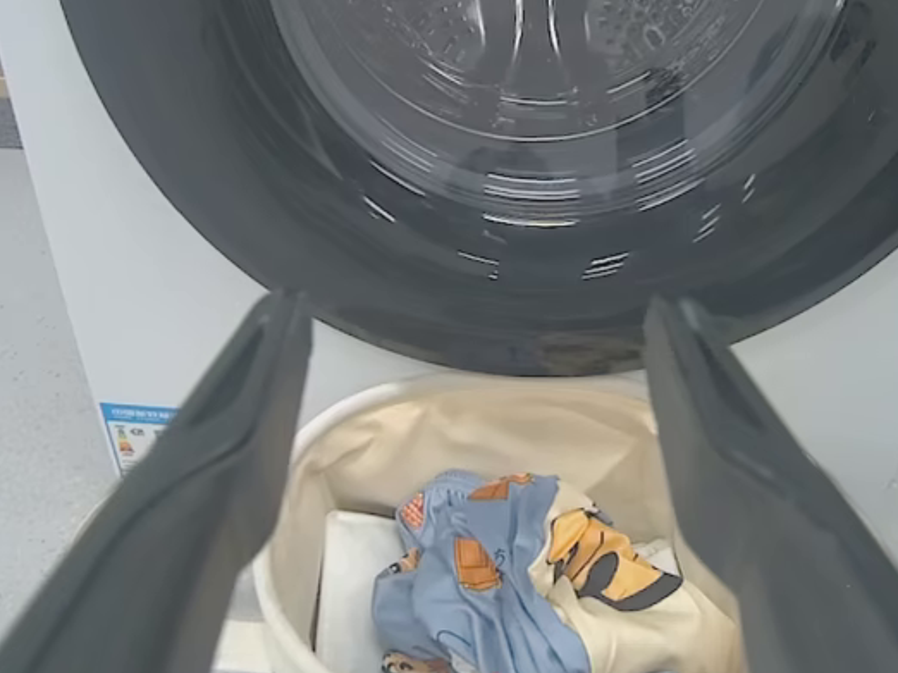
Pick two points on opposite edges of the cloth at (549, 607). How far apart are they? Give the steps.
Actual span ≈ 17.9 cm
Edge pixels: (373, 593), (682, 619)
Apparent span = √((682 - 373)² + (619 - 593)²) = 310 px
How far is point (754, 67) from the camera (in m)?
0.47
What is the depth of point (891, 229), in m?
0.48
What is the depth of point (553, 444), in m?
0.60
